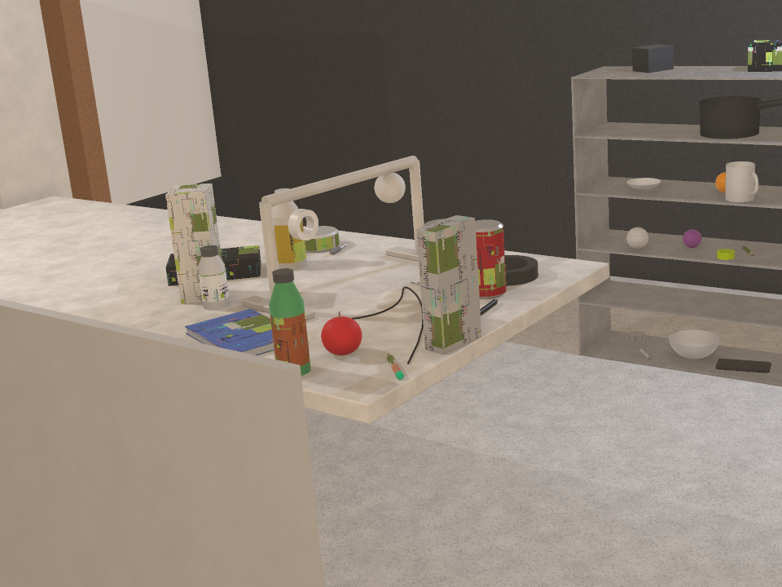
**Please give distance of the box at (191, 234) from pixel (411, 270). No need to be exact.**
That's roughly 0.4 m.

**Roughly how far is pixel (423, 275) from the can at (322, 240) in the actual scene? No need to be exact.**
About 0.6 m, straight-line.

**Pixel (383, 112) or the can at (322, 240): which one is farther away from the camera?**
Pixel (383, 112) is more distant.

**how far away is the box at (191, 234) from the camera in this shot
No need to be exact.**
About 1.9 m from the camera.

